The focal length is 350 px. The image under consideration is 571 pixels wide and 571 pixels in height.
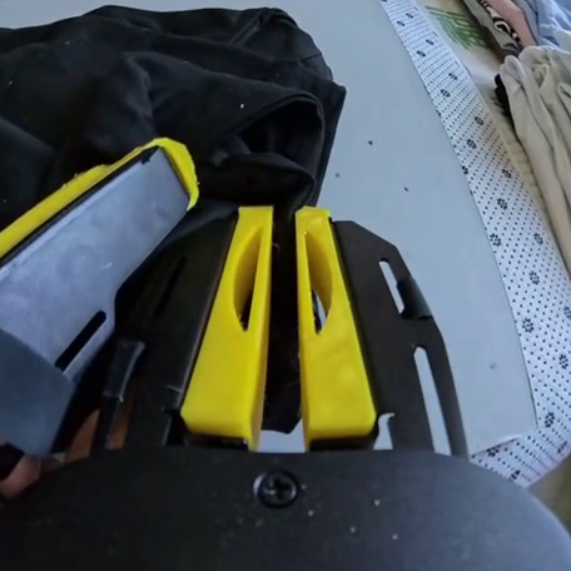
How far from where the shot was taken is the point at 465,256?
30.0cm

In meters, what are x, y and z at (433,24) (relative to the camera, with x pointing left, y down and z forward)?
(-0.284, -0.475, 0.503)

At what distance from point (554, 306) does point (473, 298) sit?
0.395 ft

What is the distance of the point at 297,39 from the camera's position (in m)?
0.29

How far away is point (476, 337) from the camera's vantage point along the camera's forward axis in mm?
270

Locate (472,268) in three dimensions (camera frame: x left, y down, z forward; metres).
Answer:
(-0.170, -0.011, 0.296)

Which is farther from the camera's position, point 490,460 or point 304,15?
point 304,15

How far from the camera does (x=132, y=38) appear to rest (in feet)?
0.81

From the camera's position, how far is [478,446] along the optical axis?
23.4cm

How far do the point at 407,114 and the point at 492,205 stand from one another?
0.465ft

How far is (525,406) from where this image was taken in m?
0.26

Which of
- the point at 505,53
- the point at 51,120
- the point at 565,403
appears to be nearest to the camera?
the point at 51,120

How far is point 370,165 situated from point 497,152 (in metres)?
0.21

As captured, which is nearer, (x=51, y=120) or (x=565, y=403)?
(x=51, y=120)

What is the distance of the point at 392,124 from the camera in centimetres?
34.2

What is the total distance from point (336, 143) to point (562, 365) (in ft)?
1.04

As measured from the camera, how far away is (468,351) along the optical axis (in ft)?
0.87

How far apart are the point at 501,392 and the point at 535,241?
18.9cm

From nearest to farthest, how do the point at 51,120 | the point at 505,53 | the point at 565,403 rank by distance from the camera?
the point at 51,120 → the point at 565,403 → the point at 505,53

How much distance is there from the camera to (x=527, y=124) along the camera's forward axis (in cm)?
39.8

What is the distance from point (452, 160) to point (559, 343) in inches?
8.91

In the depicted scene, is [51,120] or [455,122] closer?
[51,120]

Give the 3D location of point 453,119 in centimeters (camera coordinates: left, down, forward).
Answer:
(-21.5, -20.2, 38.0)
